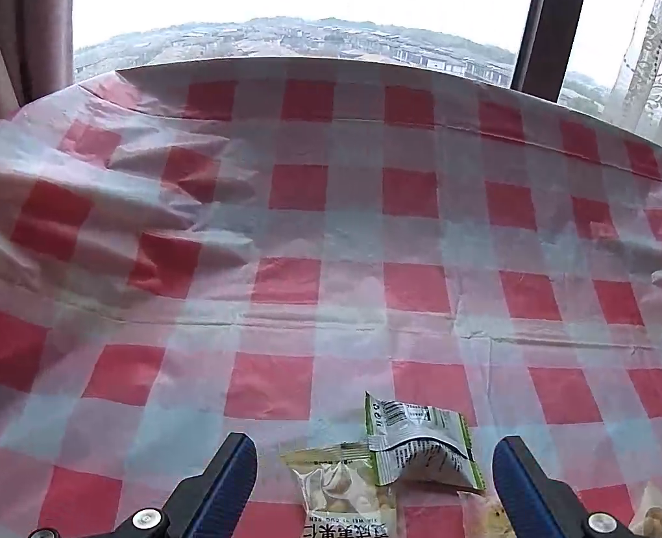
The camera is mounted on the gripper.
Q1. depth of the point at <537, 453>
Tell me briefly.
A1. Looks like 221 mm.

Q2. i need the depth for the point at <321, 50>
Tell me briefly.
A2. Estimated at 580 mm.

Q3. Let me know the depth of the point at <549, 76>. Tell me briefly.
A3. About 559 mm from the camera.

